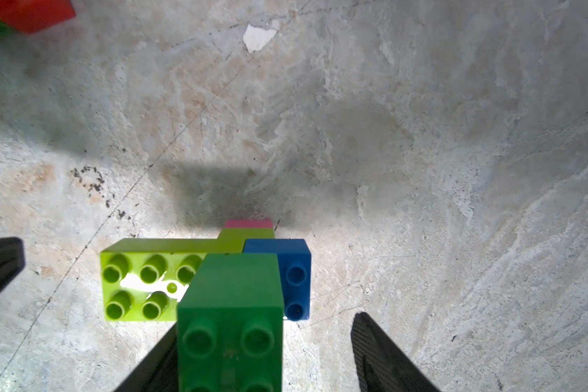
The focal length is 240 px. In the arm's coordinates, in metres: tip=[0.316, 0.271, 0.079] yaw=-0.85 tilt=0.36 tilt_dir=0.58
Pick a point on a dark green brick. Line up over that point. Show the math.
Dark green brick: pixel (230, 330)
Spot straight below the gripper: (270, 326)
Offset right in the picture: about -0.013 m
Offset up in the picture: about 0.017 m
Picture right, in the arm's axes = (cos(yaw), sin(yaw)) = (cos(-0.85), sin(-0.85)) = (0.660, -0.751)
Picture up, in the arm's axes = (-sin(yaw), cos(yaw)) = (0.751, 0.660)
Move = offset right * picture right + offset up * picture up = -0.013 * (0.660, -0.751) + 0.017 * (0.751, 0.660) = (0.004, 0.021) m
Goal = tip + move = (0.316, 0.271) + (0.004, 0.021) = (0.320, 0.292) m
Length of the move = sqrt(0.004^2 + 0.021^2) = 0.021 m
Lined up before the move (within 0.02 m)? 0.021 >= 0.02, so no
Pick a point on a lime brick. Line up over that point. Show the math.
Lime brick: pixel (144, 275)
Spot straight below the gripper: (270, 326)
Offset right in the picture: about -0.058 m
Offset up in the picture: about 0.013 m
Picture right, in the arm's axes = (cos(yaw), sin(yaw)) = (cos(-0.85), sin(-0.85)) = (0.660, -0.751)
Picture up, in the arm's axes = (-sin(yaw), cos(yaw)) = (0.751, 0.660)
Move = offset right * picture right + offset up * picture up = -0.058 * (0.660, -0.751) + 0.013 * (0.751, 0.660) = (-0.029, 0.052) m
Goal = tip + move = (0.316, 0.271) + (-0.029, 0.052) = (0.287, 0.323) m
Length of the move = sqrt((-0.029)^2 + 0.052^2) = 0.060 m
Lined up before the move (within 0.02 m)? 0.060 >= 0.02, so no
